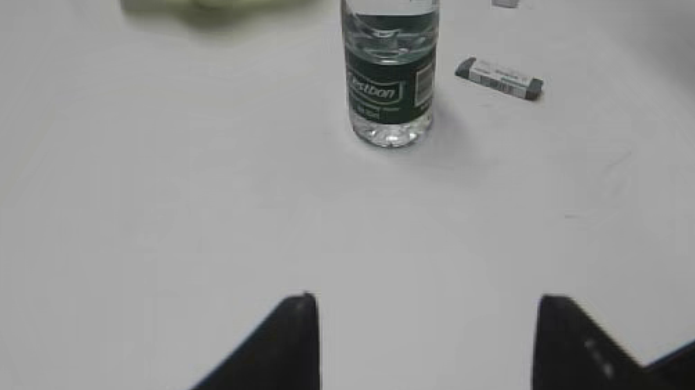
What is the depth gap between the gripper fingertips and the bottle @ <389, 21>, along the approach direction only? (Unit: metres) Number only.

0.275

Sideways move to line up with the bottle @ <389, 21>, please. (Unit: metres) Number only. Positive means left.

+0.016

